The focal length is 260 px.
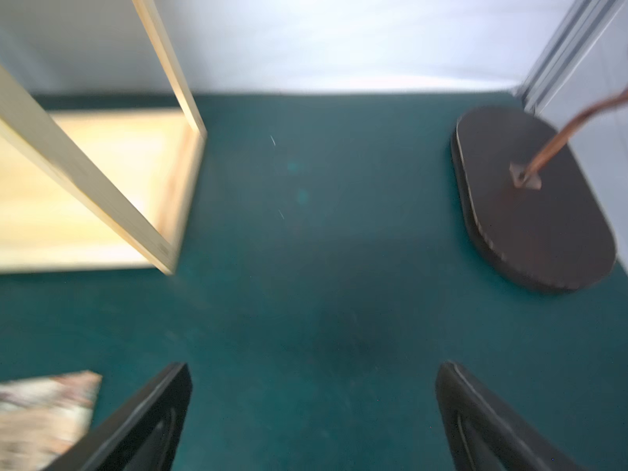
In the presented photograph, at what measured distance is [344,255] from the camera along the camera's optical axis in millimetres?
254

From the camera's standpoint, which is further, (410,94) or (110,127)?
(410,94)

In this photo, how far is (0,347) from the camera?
8.06 inches

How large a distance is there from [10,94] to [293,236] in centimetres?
19.7

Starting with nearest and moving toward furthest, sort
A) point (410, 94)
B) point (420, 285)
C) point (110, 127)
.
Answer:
point (420, 285), point (110, 127), point (410, 94)

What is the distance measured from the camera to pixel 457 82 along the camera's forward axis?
1.266ft

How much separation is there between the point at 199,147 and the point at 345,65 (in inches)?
8.96

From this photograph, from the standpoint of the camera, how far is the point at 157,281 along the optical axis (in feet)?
0.76

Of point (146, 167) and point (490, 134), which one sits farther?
point (490, 134)

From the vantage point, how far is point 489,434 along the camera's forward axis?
0.221ft

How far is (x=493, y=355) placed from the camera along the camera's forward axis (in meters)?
0.22

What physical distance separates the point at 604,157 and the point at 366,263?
0.29 m

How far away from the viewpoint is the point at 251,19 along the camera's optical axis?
0.32 meters

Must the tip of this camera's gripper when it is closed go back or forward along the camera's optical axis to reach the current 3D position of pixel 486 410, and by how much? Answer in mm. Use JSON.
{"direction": "back", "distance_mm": 24}

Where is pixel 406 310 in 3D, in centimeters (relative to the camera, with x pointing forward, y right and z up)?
(23.1, 8.0, -6.0)

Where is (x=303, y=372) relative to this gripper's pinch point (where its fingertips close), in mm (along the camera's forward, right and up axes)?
(108, -6, -50)

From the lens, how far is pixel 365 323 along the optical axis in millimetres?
224

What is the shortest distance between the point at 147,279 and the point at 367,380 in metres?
0.20

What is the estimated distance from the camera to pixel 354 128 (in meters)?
0.34

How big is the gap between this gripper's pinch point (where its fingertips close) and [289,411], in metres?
0.12

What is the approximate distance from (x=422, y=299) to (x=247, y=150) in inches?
9.58

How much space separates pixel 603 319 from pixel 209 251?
35.0cm

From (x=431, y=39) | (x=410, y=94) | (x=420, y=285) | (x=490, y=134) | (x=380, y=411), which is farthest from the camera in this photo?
(x=410, y=94)

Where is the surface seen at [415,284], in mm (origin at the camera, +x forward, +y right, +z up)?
(243, 92, -41)

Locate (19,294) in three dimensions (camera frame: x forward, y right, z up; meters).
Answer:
(0.225, -0.258, -0.048)

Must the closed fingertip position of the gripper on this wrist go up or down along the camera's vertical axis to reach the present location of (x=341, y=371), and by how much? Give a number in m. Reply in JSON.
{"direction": "down", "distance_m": 0.049}

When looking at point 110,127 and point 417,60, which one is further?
point 417,60
